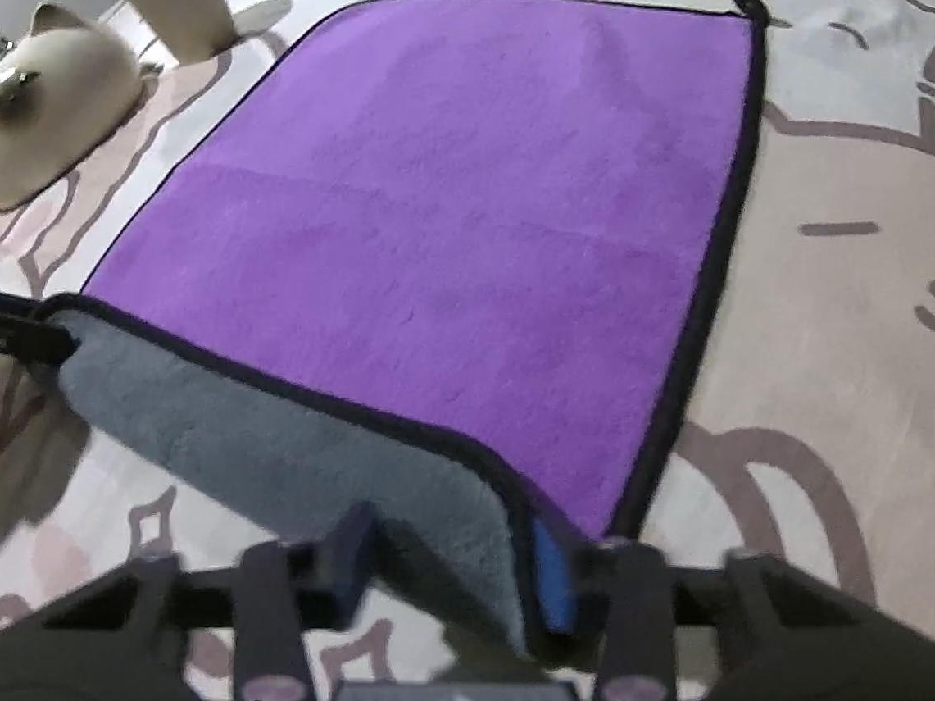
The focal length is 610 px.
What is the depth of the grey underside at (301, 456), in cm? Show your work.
True span ~ 4.3 cm
Edges: (266, 529), (323, 414)
Span in the image = sqrt((323 - 266)**2 + (529 - 414)**2) = 128 px
Depth = focal length * true span / span in the image = 610 * 4.3 / 128 = 20.5 cm
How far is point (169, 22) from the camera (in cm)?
36.8
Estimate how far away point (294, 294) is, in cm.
24.2
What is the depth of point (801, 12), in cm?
27.5
